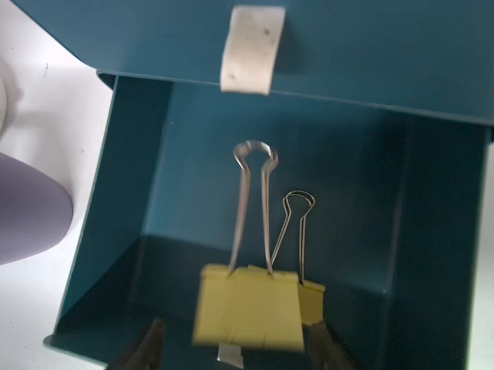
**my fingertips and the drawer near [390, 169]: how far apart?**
14.1 cm

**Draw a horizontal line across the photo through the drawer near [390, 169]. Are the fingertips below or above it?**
below

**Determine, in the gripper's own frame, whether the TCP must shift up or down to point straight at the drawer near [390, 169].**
up

